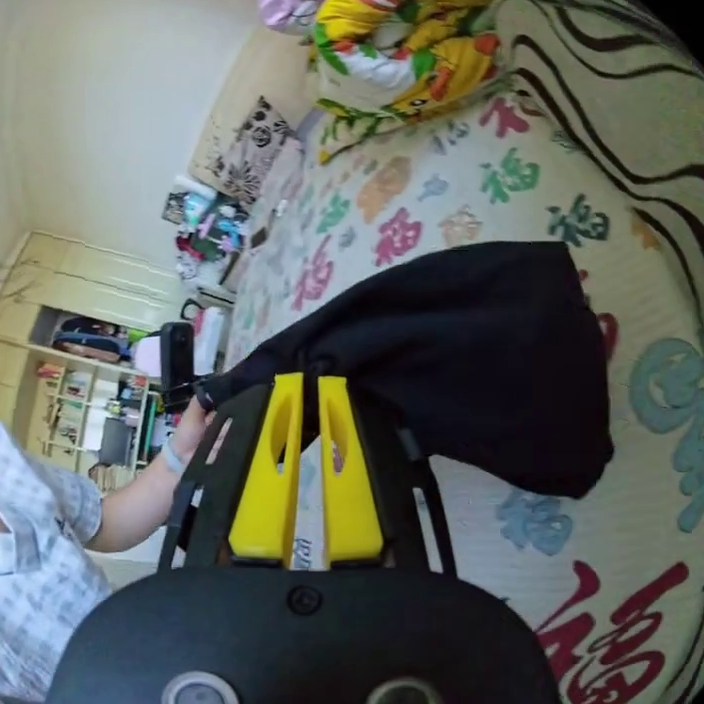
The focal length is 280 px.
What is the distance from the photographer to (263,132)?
1.27 meters

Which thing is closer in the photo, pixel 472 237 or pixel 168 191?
pixel 472 237

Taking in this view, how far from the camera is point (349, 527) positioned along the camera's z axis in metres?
0.06

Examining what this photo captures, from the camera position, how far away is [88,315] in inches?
80.64

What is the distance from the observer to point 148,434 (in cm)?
219.8

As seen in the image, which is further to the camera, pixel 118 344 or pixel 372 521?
pixel 118 344

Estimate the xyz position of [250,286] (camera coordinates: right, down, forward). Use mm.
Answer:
(-511, -346, 1358)

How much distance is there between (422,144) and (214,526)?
73.2 centimetres

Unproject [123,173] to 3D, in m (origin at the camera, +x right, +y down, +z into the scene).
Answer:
(-1.880, -1.647, 1.647)

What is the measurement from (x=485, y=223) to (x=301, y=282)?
0.56 meters

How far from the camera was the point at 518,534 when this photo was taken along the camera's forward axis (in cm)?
22.1

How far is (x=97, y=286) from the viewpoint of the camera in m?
2.17

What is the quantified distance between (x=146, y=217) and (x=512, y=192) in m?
3.07

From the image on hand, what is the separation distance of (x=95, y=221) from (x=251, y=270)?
232.6cm

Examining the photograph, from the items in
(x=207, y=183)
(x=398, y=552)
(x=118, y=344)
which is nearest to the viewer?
(x=398, y=552)

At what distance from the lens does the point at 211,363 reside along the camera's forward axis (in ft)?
5.72

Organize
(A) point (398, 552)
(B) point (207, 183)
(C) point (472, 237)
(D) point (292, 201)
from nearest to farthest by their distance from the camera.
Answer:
(A) point (398, 552)
(C) point (472, 237)
(D) point (292, 201)
(B) point (207, 183)

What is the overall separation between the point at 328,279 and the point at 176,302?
2.82 metres

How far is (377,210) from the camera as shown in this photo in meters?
0.60

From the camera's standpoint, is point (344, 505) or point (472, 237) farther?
point (472, 237)

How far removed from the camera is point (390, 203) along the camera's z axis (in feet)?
1.86

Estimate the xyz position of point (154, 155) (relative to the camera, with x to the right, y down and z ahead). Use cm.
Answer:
(-149.5, -166.2, 160.2)

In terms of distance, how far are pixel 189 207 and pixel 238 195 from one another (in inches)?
21.28
